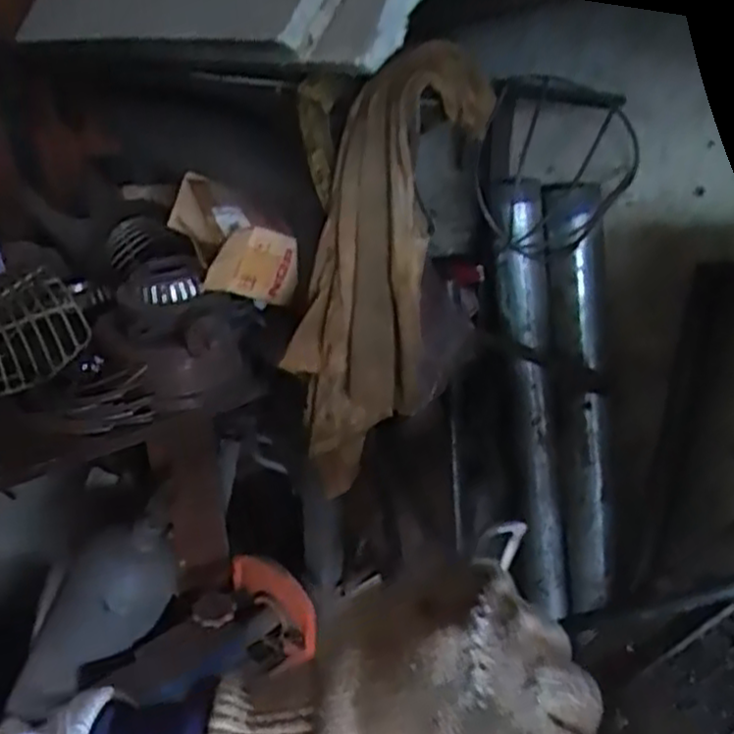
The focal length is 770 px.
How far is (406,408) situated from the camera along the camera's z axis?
100.5cm

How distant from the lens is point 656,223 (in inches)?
44.11

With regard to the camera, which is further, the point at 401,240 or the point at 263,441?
the point at 263,441

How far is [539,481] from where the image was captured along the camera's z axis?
1300 millimetres

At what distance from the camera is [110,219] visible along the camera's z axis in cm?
155.3

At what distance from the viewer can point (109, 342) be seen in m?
1.118

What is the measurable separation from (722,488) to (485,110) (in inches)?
26.27

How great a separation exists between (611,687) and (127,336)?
832 millimetres

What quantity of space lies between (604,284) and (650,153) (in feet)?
0.673

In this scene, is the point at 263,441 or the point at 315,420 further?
the point at 263,441

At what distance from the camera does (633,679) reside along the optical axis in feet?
1.763

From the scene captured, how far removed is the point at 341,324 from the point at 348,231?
114 mm

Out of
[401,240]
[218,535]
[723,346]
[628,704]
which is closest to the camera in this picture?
[628,704]

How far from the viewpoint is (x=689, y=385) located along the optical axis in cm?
116.2

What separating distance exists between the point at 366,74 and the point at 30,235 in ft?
3.220

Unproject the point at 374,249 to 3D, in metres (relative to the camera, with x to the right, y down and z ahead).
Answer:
(0.009, -0.141, 0.930)

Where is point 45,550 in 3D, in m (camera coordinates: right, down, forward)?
(-0.706, 0.402, 1.701)

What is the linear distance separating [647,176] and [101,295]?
901 mm

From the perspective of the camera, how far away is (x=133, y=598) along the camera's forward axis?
118.8 centimetres

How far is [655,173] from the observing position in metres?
1.103

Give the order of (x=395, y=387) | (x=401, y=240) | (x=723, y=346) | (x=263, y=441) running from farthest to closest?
(x=263, y=441) > (x=723, y=346) > (x=395, y=387) > (x=401, y=240)

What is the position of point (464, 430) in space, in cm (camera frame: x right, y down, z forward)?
(16.7, 10.8, 132.6)

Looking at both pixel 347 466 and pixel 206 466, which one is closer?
pixel 347 466
